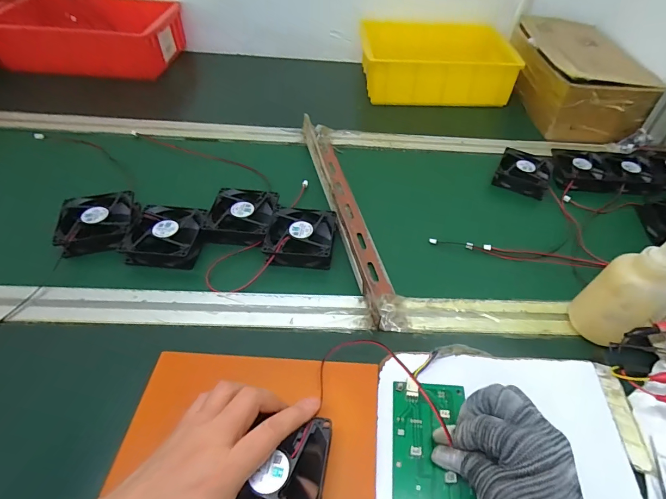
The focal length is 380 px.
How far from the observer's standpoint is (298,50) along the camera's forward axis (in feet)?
5.36

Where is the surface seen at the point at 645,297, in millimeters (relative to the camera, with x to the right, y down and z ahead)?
(285, 44, 318)

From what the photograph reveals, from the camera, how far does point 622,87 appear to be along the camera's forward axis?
0.57 m

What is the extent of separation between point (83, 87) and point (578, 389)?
941 millimetres

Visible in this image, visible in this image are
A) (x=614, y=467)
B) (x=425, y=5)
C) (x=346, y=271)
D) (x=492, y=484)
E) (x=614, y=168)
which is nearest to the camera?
(x=492, y=484)

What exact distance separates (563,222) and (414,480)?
408mm

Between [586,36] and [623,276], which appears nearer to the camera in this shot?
[623,276]

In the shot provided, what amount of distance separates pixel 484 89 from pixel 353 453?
0.67 metres

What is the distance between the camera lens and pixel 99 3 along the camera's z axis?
0.83 m

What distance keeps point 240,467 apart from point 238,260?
11.05 inches

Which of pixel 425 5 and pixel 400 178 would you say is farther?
pixel 425 5

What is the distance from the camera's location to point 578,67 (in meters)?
0.60

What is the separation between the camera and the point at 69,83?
774 millimetres

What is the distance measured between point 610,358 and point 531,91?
526 mm

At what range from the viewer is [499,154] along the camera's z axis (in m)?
0.60

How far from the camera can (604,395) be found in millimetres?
332

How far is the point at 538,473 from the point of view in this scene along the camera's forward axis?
229mm

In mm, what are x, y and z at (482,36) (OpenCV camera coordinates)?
(320, -454, 774)

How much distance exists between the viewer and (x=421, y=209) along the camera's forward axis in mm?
550

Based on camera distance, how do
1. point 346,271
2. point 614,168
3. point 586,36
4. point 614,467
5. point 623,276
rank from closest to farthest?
point 614,467
point 623,276
point 346,271
point 614,168
point 586,36

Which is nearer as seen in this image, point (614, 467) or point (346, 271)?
point (614, 467)

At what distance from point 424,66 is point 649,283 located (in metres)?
0.53

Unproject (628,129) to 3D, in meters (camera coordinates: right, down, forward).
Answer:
(0.518, -0.211, 0.612)
